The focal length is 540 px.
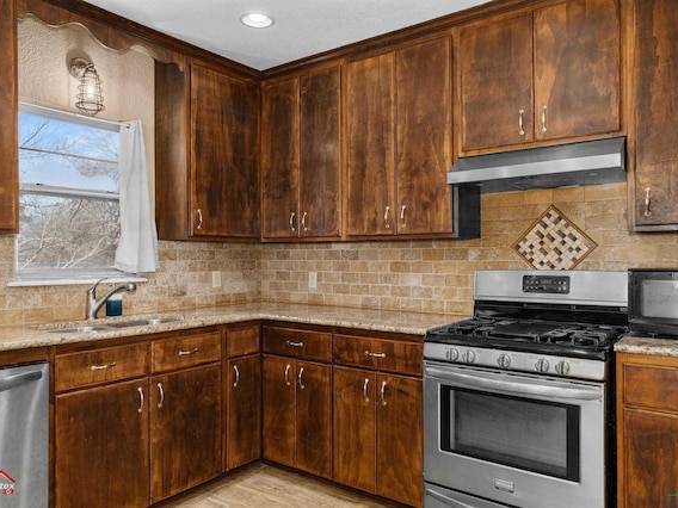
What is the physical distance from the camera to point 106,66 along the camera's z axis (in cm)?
322

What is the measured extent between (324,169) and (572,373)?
1925 mm

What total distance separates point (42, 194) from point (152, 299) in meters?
0.87

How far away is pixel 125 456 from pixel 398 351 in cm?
139

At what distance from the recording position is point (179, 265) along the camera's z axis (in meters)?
3.55

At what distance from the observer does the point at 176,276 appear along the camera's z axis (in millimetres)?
3523

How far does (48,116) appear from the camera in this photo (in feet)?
9.77

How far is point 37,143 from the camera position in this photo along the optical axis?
116 inches

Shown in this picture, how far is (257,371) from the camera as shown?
10.6 ft

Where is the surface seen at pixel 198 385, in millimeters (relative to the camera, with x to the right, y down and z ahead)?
(-755, 710, 2897)

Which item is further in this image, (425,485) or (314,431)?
(314,431)

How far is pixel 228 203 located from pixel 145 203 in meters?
0.51

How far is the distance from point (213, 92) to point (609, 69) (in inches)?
88.8

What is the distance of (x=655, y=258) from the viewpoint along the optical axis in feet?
8.37

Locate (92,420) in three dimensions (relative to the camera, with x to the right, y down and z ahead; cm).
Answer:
(-110, 74, 240)

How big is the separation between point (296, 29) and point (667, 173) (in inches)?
79.4

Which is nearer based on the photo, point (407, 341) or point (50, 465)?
point (50, 465)

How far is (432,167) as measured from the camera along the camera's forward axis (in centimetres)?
294

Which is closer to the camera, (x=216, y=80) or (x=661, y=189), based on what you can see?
(x=661, y=189)

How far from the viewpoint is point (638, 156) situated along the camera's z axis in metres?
2.35

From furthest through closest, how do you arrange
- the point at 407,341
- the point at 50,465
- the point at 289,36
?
the point at 289,36 > the point at 407,341 > the point at 50,465

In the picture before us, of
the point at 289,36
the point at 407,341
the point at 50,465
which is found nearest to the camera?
the point at 50,465

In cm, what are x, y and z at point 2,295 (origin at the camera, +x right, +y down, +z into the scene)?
(-169, 21, 270)
